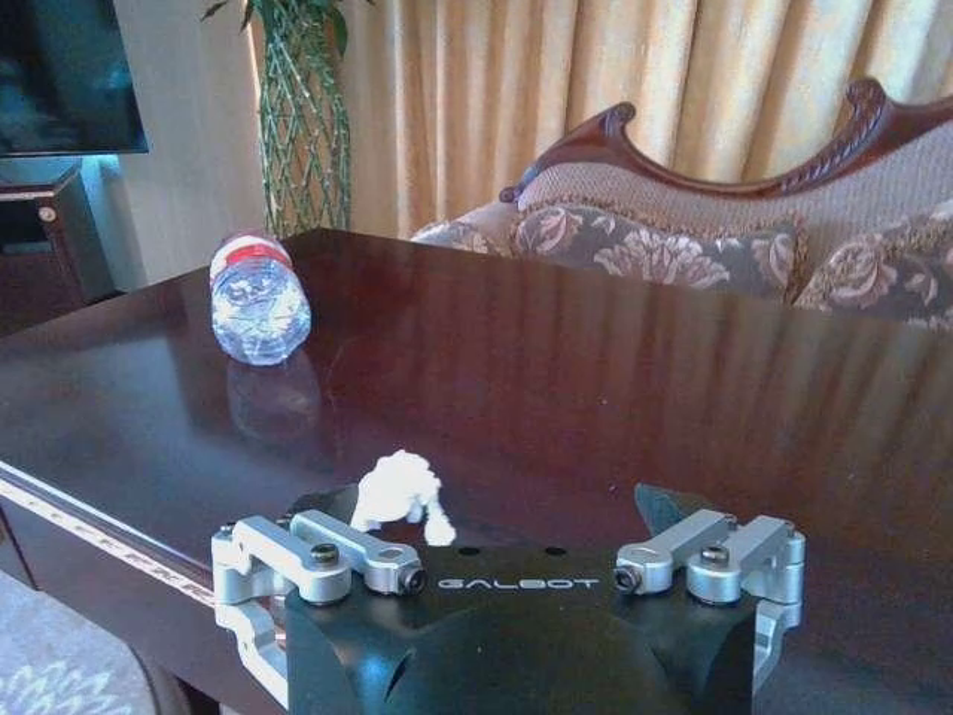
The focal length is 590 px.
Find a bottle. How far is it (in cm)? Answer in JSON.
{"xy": [261, 303], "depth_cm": 39.9}
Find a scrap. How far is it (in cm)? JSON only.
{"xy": [399, 489], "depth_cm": 26.0}
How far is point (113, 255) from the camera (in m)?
2.376
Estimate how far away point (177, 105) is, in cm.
229.8
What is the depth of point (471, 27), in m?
2.153
